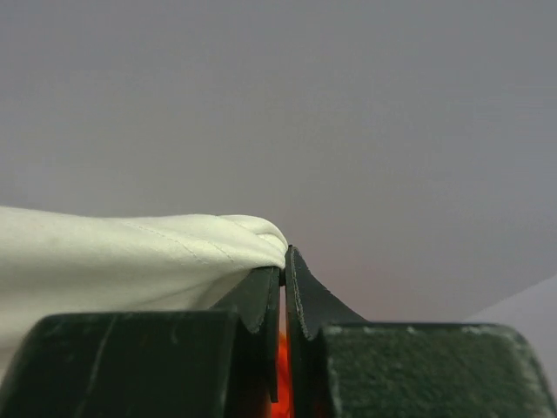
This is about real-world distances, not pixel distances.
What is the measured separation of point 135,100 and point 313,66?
0.777 feet

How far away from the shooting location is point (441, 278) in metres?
0.523

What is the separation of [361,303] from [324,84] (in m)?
0.349

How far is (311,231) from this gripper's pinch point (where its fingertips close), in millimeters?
362

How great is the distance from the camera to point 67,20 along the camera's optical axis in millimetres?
409

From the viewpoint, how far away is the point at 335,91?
413 mm

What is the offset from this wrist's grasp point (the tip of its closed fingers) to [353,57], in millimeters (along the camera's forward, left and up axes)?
(245, -81, 199)

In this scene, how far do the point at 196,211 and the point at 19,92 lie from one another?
0.289m

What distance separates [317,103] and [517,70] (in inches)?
9.00

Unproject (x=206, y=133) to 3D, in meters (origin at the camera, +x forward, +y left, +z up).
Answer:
(0.457, 0.105, 0.108)

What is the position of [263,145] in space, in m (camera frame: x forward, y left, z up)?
(0.455, 0.029, 0.091)

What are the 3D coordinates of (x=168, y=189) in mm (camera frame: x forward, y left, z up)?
(511, 175, 37)

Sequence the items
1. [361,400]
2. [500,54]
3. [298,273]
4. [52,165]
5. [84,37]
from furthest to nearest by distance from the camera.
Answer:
[52,165] > [84,37] > [500,54] > [298,273] > [361,400]

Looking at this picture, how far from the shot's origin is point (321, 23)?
0.383 m

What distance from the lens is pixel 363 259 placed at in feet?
1.715

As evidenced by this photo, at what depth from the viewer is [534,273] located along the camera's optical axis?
1.639 feet

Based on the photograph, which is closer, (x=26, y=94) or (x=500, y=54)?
(x=500, y=54)

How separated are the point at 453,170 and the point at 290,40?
260 mm

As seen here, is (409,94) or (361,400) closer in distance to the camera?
(361,400)

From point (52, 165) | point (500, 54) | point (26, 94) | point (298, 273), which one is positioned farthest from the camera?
point (52, 165)

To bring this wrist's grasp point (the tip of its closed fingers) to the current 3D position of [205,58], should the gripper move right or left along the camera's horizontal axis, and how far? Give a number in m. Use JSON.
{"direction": "left", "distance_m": 0.095}

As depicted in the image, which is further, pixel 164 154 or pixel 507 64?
pixel 164 154

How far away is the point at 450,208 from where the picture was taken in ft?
1.528

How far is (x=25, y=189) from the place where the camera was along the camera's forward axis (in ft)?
1.826

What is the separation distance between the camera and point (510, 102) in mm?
398

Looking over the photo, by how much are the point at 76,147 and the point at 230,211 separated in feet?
0.804

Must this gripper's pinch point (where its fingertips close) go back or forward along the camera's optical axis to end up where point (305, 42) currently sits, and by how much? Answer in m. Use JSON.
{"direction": "forward", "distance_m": 0.243}
